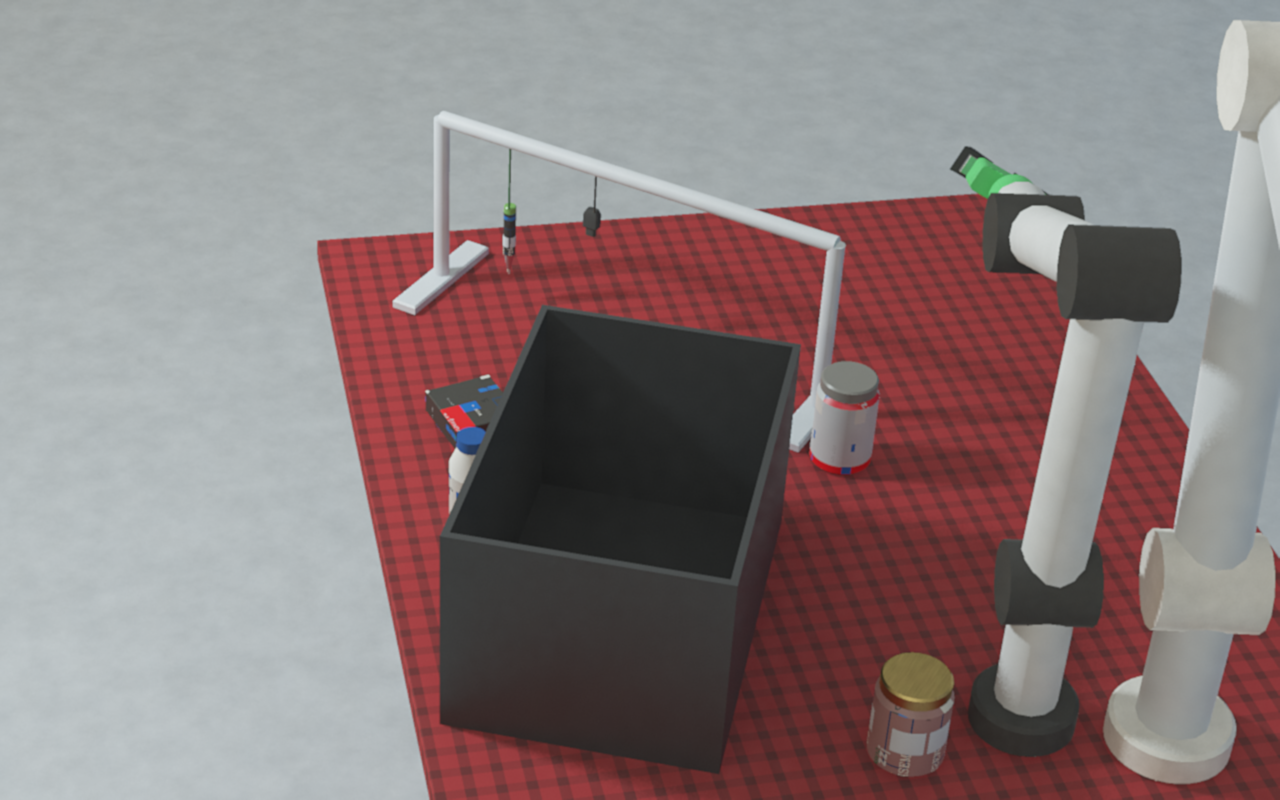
Along the camera's viewing axis, point (x=399, y=689) is 11.3 feet out.
Along the camera's viewing axis, the box @ (x=463, y=405) is 8.1 feet out.
Along the camera's viewing axis, the marker @ (x=509, y=234) is 8.7 feet out.
Along the camera's viewing axis, the jar @ (x=911, y=714) is 6.7 feet out.
Along the camera's viewing axis, the plug @ (x=591, y=221) is 8.4 feet out.
Along the camera's viewing axis, point (x=628, y=494) is 7.9 feet out.
Taking depth into account, the box @ (x=463, y=405) and the jar @ (x=911, y=714) are 2.2 feet apart.
